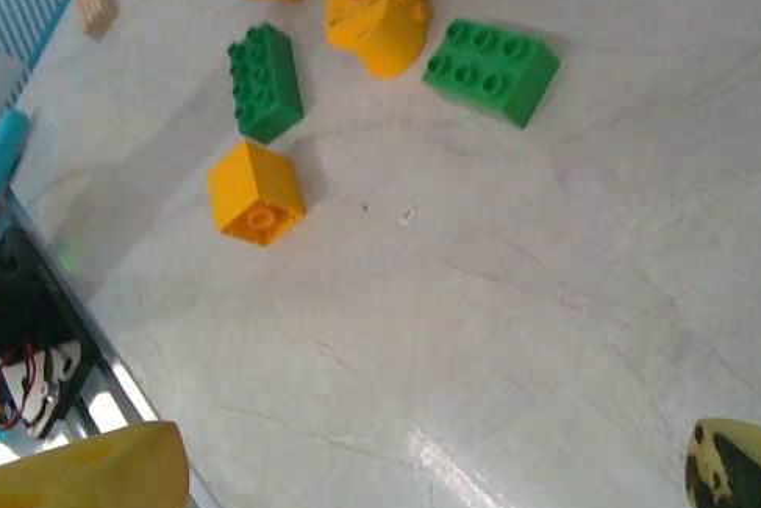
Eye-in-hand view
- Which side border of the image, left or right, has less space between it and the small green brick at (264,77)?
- left
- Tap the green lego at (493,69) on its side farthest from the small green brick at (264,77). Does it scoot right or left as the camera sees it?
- left
